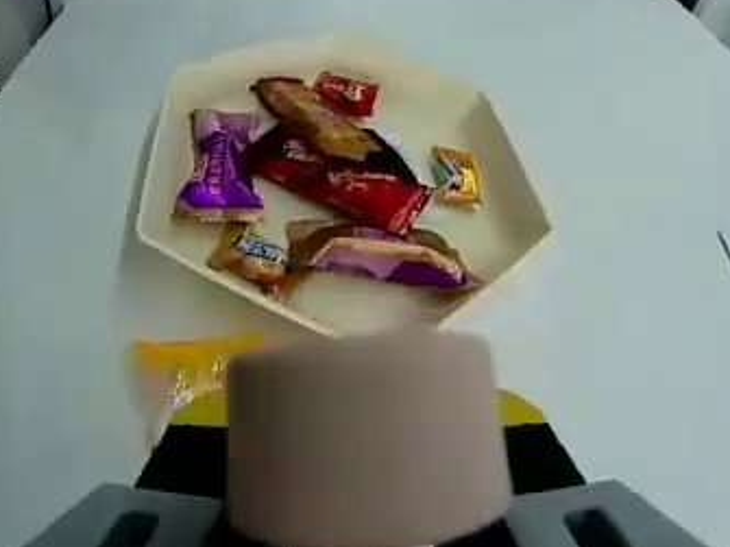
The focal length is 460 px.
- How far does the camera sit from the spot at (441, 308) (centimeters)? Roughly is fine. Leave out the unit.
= 21
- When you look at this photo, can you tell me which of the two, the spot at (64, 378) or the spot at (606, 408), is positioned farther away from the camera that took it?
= spot at (606, 408)
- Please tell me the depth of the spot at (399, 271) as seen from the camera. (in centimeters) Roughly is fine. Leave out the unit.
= 21
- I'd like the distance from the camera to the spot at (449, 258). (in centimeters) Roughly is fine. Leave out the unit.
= 22
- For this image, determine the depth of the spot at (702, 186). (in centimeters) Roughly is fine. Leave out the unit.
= 35
